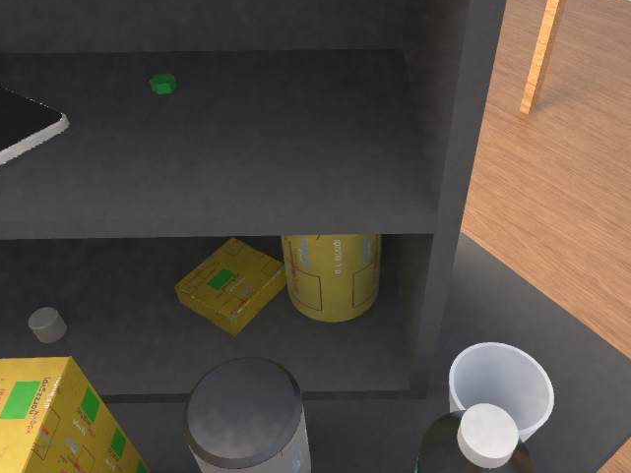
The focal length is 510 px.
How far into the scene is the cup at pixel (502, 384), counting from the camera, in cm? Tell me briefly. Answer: Looks like 39.9cm.
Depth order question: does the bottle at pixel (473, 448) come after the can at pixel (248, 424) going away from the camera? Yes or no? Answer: No
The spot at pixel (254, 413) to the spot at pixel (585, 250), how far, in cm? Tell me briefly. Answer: 136.1cm
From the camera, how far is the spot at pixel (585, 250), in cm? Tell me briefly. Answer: 141.3cm from the camera.
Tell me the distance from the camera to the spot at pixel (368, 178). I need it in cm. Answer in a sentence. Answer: That's 31.4cm.
